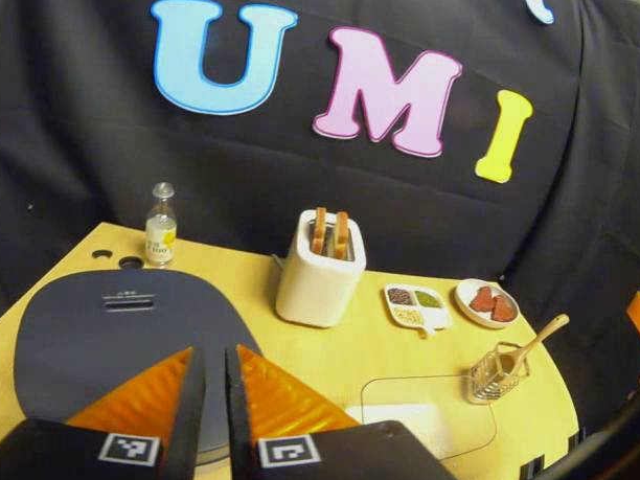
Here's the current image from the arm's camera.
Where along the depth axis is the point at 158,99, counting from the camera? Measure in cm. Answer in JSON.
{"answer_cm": 61.8}

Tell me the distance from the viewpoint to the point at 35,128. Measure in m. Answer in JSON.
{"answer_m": 0.548}

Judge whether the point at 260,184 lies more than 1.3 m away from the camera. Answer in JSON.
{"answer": false}

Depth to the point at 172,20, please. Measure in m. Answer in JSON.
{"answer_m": 0.530}

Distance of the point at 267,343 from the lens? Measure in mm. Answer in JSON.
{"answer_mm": 541}

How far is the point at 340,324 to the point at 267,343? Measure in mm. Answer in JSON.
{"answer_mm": 161}

